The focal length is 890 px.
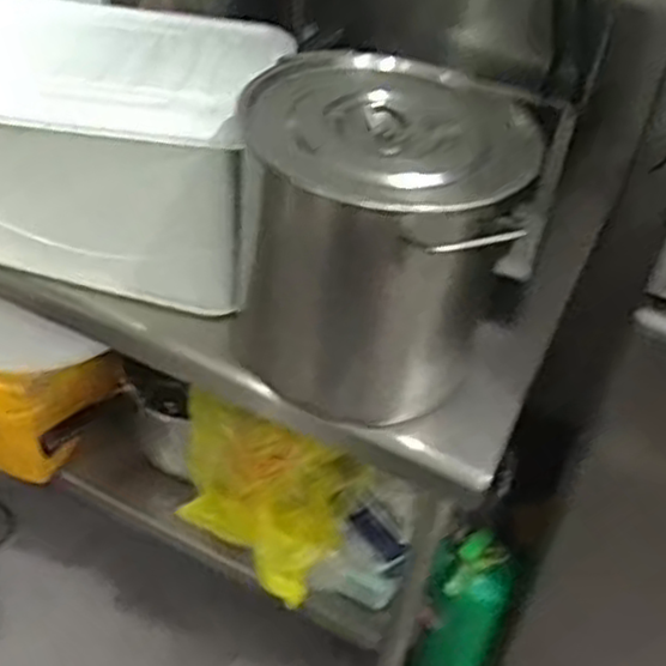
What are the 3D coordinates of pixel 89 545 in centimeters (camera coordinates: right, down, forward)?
(-40.2, 35.0, 147.4)

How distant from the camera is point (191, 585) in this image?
1.44 m

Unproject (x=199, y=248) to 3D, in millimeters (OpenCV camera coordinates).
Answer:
(-158, -100, 1047)

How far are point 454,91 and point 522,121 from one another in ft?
0.25

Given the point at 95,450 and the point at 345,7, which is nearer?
the point at 95,450

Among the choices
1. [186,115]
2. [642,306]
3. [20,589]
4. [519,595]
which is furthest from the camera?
[20,589]

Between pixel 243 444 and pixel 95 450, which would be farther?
pixel 95 450

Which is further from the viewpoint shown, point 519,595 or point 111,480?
point 111,480

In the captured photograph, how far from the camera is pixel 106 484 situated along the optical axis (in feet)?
4.72

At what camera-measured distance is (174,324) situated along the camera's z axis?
3.587 feet

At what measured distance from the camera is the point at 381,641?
128.6 cm

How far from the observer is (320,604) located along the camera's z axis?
1.28m

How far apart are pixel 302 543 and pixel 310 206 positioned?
512 millimetres

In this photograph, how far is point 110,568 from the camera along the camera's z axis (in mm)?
1473

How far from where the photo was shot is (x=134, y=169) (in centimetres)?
102.4

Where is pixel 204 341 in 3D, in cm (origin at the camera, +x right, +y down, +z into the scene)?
(-15.6, 1.1, 108.1)

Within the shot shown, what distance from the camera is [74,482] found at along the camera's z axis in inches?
56.80

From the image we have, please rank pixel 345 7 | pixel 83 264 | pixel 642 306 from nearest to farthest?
pixel 642 306, pixel 83 264, pixel 345 7

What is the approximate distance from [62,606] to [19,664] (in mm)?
102

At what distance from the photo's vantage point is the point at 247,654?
1.41 metres

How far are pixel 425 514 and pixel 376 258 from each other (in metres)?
0.42

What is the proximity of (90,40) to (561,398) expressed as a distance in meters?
0.73

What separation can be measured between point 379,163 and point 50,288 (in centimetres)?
49.7
